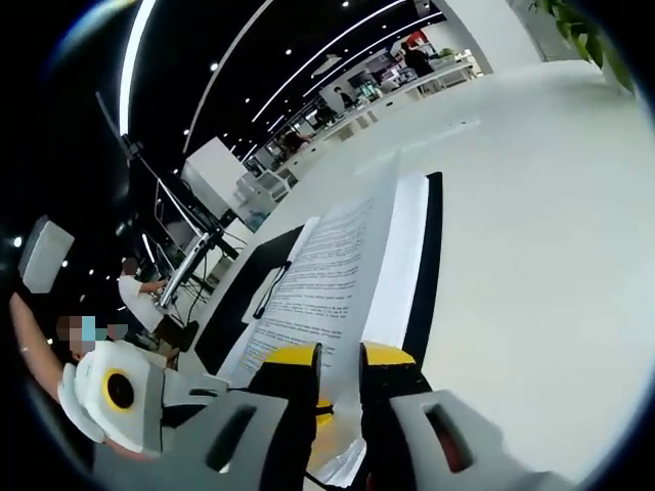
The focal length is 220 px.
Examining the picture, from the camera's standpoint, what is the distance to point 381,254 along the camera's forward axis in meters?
0.188

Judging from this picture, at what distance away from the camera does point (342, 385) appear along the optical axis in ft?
0.388

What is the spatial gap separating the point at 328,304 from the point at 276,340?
0.211 feet

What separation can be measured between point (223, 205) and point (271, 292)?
14.120ft

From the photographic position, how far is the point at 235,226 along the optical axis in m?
1.992

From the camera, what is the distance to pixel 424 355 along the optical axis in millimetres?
108

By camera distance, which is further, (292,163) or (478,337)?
(292,163)

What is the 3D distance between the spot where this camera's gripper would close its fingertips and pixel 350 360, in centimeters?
1.3

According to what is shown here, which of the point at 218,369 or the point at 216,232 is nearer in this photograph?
the point at 218,369

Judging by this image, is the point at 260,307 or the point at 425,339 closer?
the point at 425,339

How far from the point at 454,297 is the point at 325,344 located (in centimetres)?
9.8

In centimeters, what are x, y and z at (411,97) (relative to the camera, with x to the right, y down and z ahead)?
(79.1, -160.7, 175.2)

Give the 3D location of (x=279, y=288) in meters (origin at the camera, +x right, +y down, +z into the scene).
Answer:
(-0.070, 0.048, 0.260)

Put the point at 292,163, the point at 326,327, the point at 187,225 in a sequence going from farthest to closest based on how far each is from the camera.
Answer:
1. the point at 292,163
2. the point at 187,225
3. the point at 326,327

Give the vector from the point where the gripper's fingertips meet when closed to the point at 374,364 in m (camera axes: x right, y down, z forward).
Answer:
(0.013, -0.009, -0.037)

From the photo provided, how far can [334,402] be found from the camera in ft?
0.363

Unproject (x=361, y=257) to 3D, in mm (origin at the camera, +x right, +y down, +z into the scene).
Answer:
(24, 6, 202)

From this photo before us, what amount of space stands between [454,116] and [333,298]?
17.41 inches

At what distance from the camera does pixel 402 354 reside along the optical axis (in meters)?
0.099

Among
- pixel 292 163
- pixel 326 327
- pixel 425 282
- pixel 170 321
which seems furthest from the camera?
pixel 292 163

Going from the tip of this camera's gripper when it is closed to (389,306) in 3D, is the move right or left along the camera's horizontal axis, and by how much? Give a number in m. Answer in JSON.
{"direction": "right", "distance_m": 0.032}

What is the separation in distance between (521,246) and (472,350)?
0.077 m

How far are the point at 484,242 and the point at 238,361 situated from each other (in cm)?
26.9

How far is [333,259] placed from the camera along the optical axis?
0.757 feet

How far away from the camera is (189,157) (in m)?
3.455

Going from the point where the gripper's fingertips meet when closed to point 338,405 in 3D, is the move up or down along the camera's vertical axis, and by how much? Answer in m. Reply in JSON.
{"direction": "down", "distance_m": 0.033}

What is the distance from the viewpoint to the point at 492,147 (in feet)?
0.630
